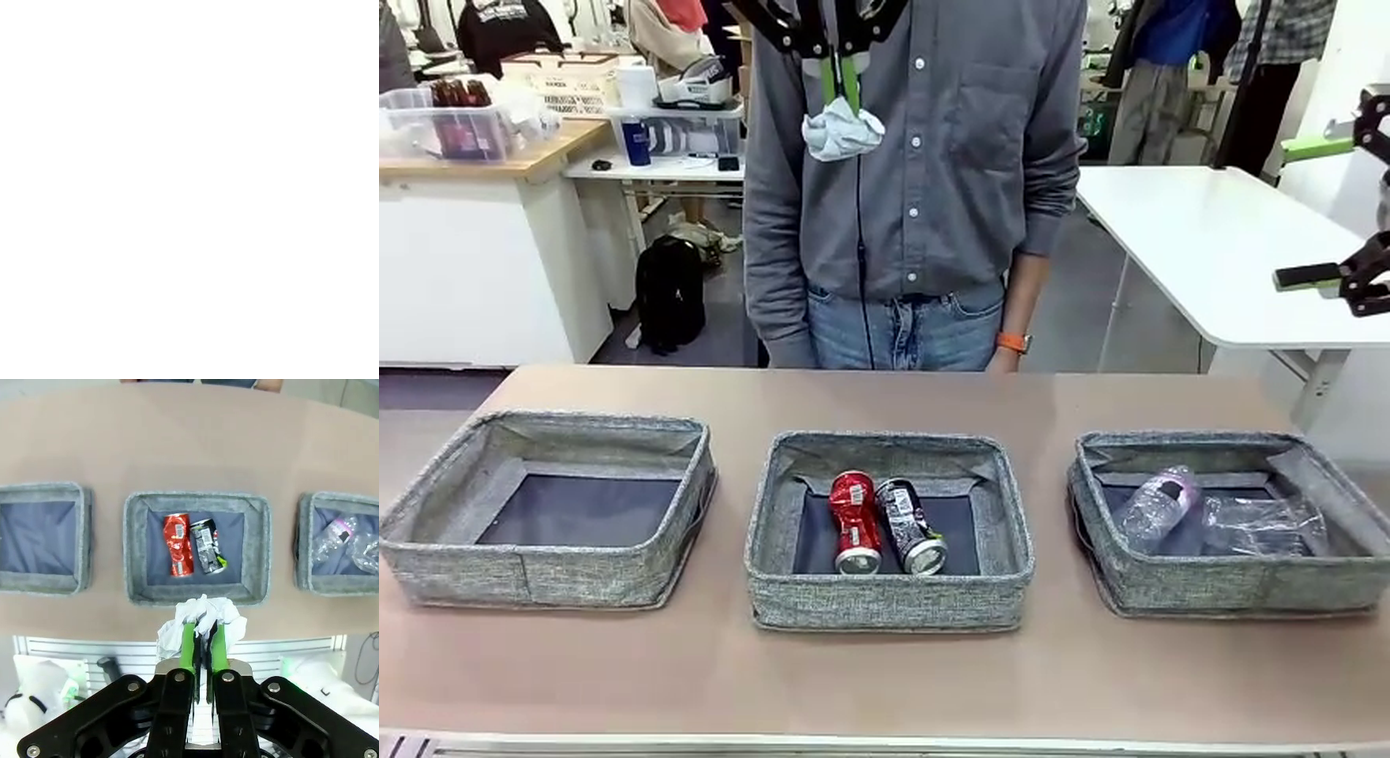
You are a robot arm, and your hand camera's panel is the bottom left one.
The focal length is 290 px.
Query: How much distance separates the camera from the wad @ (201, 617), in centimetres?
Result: roughly 15.1 cm
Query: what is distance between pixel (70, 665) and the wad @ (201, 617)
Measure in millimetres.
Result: roughly 754 mm
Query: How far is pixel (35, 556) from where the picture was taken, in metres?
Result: roughly 0.585 m
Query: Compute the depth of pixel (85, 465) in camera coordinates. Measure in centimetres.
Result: roughly 57.4 cm
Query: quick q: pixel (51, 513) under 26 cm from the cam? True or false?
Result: false
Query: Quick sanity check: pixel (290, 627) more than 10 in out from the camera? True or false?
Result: true
